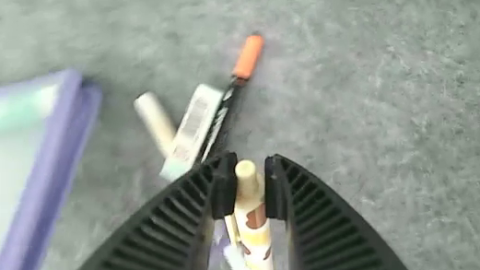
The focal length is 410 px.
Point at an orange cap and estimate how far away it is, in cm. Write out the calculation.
Position in the image: (253, 43)
Edges: (240, 76), (258, 34)
Size in the image = √((258 - 240)² + (76 - 34)²) = 46 px
True size ≈ 2.9 cm
Depth = focal length · true size / size in the image = 410 · 2.9 / 46 = 25.8 cm
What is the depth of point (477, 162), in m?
0.25
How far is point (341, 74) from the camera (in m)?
0.26
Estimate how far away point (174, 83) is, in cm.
27.2
